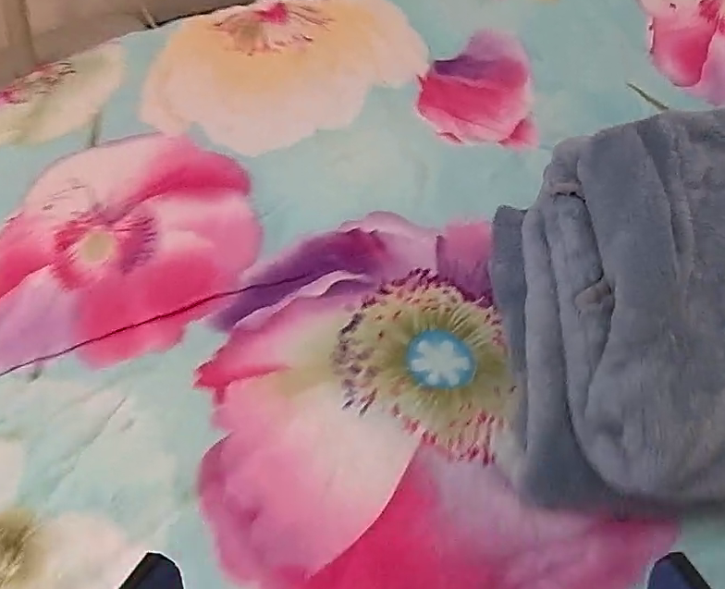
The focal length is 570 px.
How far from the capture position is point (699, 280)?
0.209 m

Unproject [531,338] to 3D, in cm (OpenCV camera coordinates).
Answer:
(7.2, 1.8, 23.5)

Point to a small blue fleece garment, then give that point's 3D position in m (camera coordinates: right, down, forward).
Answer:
(688, 314), at (0.129, 0.004, 0.201)

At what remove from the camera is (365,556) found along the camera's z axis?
207mm

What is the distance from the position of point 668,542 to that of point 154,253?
12.18 inches

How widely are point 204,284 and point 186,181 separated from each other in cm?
9.3

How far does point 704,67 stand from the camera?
1.159 feet

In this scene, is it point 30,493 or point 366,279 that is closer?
point 30,493

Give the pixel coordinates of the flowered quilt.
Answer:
[50, 444]

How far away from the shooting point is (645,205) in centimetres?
23.0

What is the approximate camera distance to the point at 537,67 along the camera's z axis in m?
0.441

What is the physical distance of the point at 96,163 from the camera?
0.374 meters

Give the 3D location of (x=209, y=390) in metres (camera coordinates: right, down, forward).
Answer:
(-0.073, 0.044, 0.262)

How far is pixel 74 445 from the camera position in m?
0.241

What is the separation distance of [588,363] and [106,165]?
33.8 centimetres

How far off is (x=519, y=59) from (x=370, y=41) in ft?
0.415

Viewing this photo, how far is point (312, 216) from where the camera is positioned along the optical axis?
1.125 ft

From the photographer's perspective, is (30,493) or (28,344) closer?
(30,493)

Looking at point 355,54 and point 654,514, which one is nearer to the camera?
point 654,514
